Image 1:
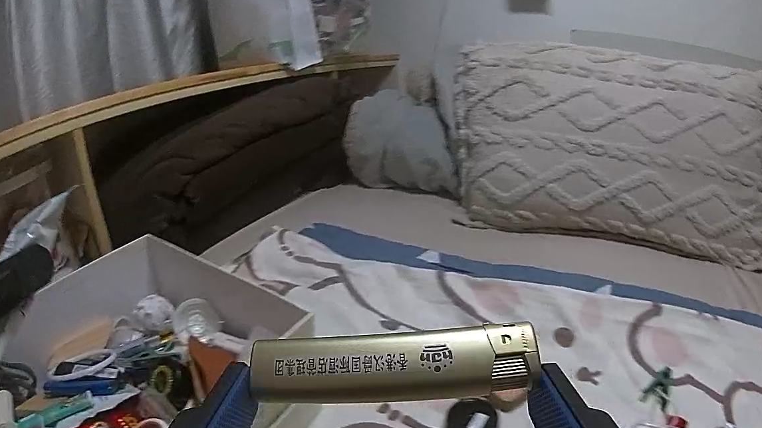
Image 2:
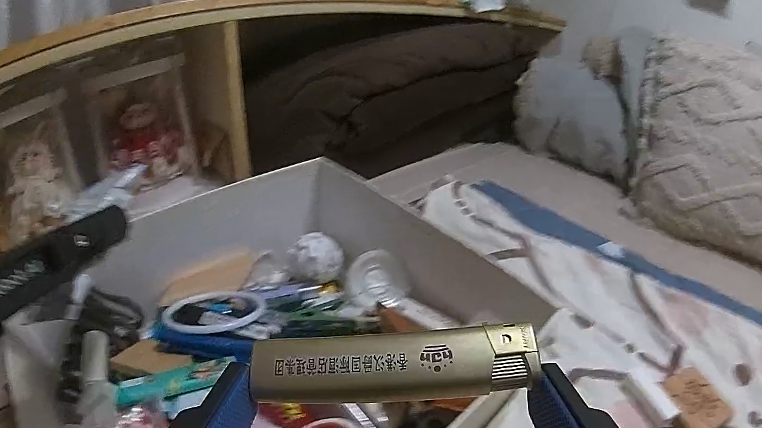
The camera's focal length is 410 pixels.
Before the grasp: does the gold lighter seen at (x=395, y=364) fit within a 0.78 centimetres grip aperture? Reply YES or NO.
NO

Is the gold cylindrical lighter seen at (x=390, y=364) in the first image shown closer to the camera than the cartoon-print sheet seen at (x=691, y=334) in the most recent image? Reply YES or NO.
YES

